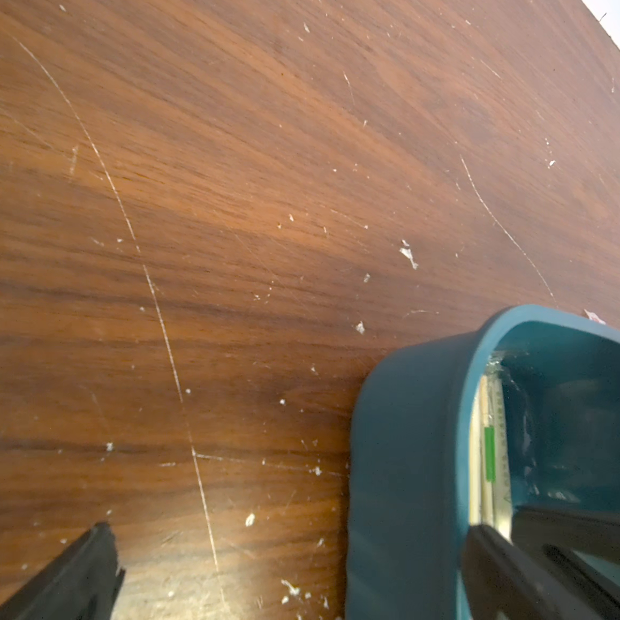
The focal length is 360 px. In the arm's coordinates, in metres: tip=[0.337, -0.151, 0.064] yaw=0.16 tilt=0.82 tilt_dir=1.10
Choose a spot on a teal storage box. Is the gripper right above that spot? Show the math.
Teal storage box: at (580, 404)
Where the gripper would land: (220, 487)
Offset right in the picture ≈ 0.196 m
Offset up in the picture ≈ 0.025 m
Picture right, in the arm's axes = (cos(yaw), sin(yaw)) = (cos(0.16), sin(0.16)) = (0.987, 0.159)
Picture up, in the arm's axes = (-sin(yaw), cos(yaw)) = (-0.159, 0.987)
Move = offset right × picture right + offset up × picture up = 0.196 × (0.987, 0.159) + 0.025 × (-0.159, 0.987) = (0.189, 0.056) m
Target = tip + move = (0.337, -0.151) + (0.189, 0.056) = (0.526, -0.095) m
Length of the move = √(0.189² + 0.056²) = 0.197 m
Lined up (within 0.02 m)? 0.197 ≥ 0.02, so no
